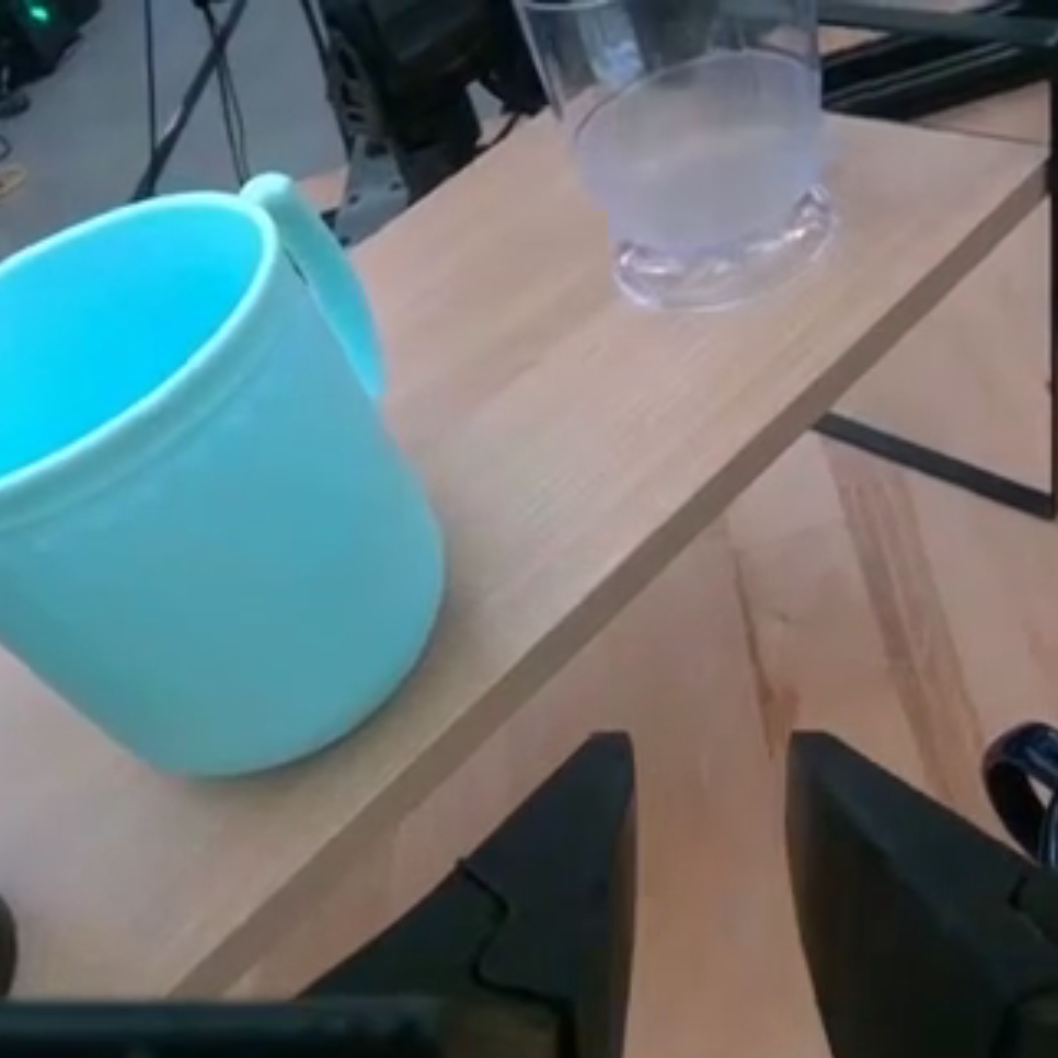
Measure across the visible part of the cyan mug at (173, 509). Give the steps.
Actual size ≈ 11.2 cm
Endpoints: (8, 261), (327, 739)
Size in pixels = √((327 - 8)² + (739 - 261)²) = 575 px
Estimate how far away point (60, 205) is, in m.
3.561
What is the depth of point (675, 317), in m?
0.293
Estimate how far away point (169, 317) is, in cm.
21.3
